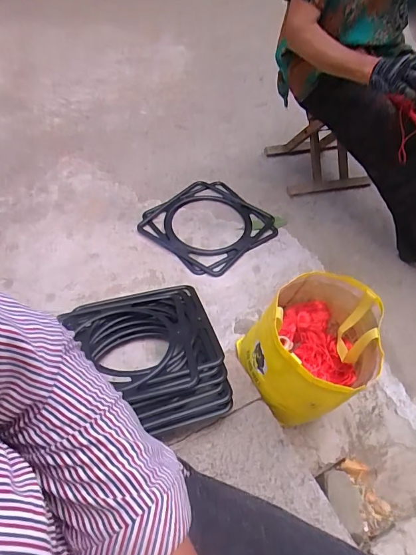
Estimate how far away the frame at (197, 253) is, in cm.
128.1
